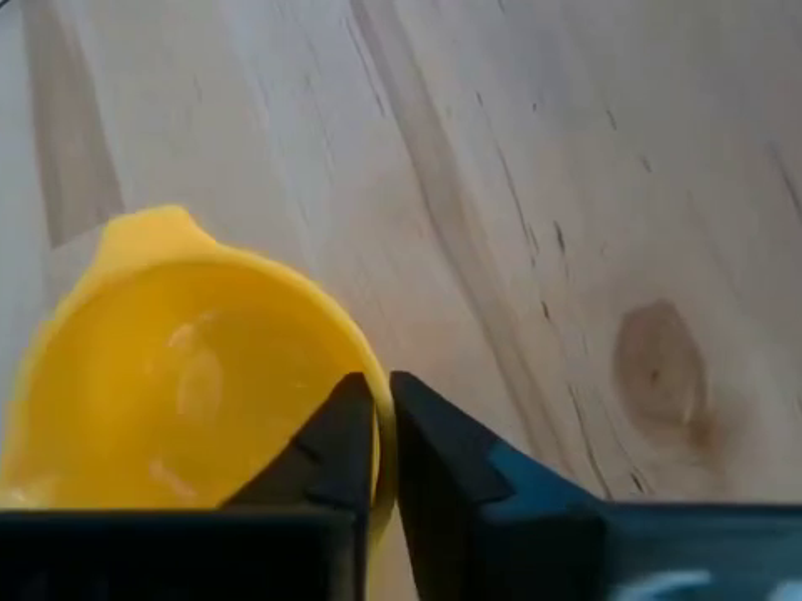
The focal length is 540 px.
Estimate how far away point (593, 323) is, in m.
0.118
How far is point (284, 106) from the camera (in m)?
0.148
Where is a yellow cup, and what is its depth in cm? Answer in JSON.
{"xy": [194, 351], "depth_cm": 12.5}
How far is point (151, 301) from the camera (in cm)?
11.1
